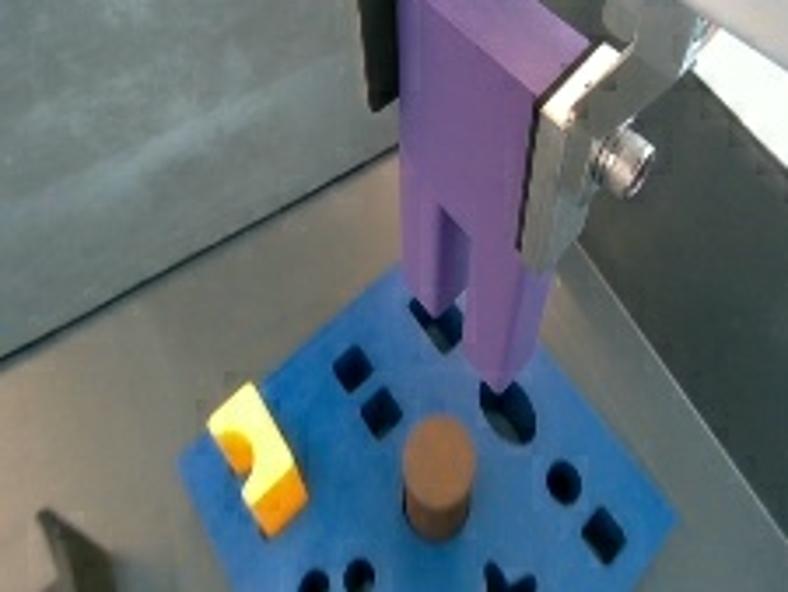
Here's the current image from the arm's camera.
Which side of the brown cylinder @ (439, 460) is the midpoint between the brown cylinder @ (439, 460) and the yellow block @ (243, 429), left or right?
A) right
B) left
B) left

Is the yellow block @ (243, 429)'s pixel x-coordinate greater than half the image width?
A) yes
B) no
B) no

